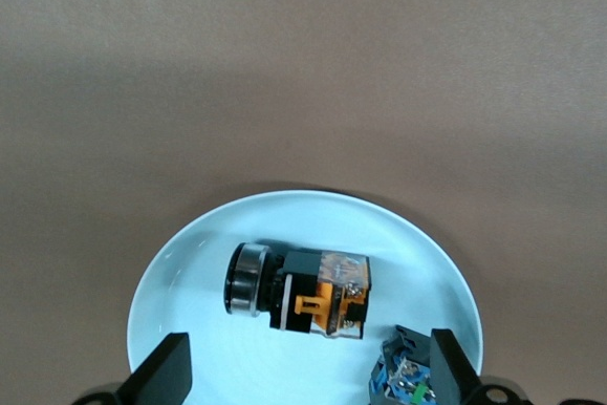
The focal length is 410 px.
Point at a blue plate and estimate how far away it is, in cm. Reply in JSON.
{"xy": [262, 379], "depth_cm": 23.1}
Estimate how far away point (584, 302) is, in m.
0.22
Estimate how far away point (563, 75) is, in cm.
19.0
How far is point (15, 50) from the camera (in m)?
0.19
